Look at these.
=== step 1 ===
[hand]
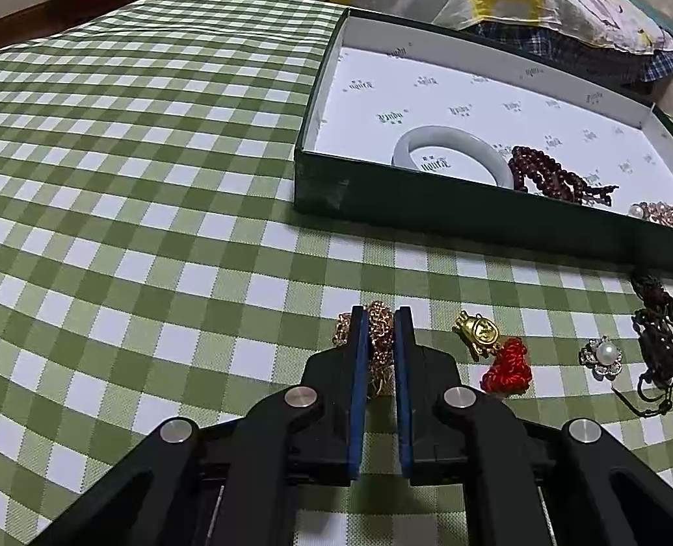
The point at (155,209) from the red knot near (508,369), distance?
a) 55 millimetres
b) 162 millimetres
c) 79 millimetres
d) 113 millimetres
b) 162 millimetres
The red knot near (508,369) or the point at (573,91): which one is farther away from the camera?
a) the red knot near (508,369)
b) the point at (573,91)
b) the point at (573,91)
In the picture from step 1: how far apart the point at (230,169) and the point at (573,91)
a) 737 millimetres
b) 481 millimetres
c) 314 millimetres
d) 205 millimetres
c) 314 millimetres
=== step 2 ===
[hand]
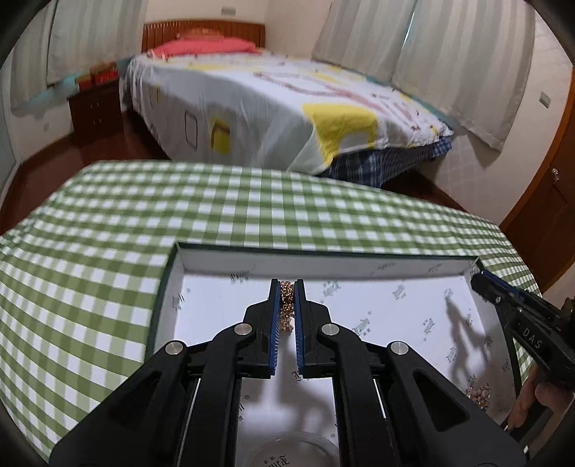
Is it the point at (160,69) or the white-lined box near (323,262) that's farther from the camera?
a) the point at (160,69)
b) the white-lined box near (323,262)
a) the point at (160,69)
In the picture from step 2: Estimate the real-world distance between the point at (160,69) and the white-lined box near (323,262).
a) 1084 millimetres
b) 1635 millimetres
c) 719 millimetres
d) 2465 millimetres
a) 1084 millimetres
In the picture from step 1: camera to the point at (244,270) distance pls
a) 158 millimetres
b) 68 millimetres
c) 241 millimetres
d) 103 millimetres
a) 158 millimetres
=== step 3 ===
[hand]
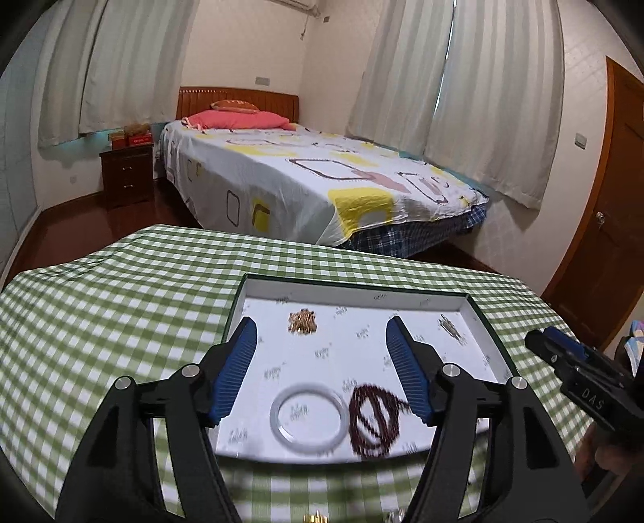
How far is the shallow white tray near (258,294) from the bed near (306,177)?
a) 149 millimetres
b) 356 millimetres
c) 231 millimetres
b) 356 millimetres
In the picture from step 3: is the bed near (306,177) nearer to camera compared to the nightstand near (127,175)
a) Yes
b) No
a) Yes
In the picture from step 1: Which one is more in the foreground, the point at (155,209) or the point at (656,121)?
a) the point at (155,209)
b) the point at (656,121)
a) the point at (155,209)
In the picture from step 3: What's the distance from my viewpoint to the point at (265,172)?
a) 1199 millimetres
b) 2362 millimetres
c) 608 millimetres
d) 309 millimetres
c) 608 millimetres
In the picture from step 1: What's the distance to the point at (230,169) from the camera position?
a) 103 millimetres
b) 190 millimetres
b) 190 millimetres
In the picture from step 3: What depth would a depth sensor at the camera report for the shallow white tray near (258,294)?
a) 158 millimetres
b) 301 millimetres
b) 301 millimetres
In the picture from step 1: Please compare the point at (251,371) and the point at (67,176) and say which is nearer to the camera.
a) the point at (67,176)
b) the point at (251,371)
b) the point at (251,371)
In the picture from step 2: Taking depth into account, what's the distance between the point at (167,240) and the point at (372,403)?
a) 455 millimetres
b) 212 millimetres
b) 212 millimetres
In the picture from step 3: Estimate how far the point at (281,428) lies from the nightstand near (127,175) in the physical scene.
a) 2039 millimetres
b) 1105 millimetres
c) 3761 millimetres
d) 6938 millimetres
a) 2039 millimetres
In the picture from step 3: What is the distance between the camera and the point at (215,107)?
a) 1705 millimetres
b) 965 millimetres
a) 1705 millimetres
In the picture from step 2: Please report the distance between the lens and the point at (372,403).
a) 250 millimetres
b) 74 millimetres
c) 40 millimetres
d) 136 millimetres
c) 40 millimetres
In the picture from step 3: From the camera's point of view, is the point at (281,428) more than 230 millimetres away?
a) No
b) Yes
a) No
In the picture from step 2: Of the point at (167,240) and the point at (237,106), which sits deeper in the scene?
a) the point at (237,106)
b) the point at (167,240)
a) the point at (237,106)
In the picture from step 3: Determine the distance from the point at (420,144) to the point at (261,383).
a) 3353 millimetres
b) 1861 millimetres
b) 1861 millimetres
